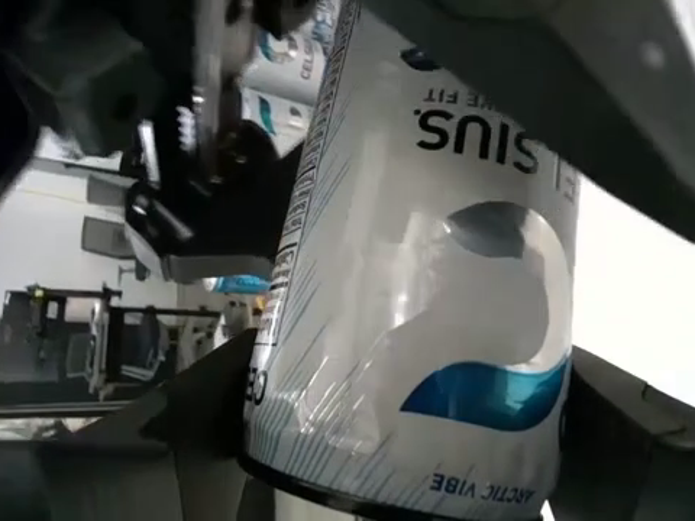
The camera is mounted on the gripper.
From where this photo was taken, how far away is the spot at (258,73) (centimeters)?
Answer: 34.6
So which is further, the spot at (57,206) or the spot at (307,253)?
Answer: spot at (57,206)
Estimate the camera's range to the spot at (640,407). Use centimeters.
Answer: 6.8
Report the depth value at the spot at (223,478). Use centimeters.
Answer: 8.0
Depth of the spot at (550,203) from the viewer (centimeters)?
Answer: 6.5
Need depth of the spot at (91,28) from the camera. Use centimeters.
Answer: 8.4
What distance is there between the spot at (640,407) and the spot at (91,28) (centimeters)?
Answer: 11.1
